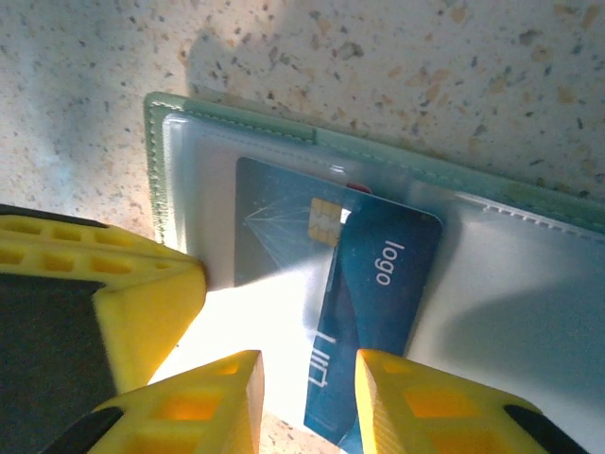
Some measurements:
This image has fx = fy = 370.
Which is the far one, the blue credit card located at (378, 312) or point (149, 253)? point (149, 253)
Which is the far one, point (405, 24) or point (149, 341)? point (149, 341)
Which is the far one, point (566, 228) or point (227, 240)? point (227, 240)
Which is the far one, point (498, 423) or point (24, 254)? point (24, 254)
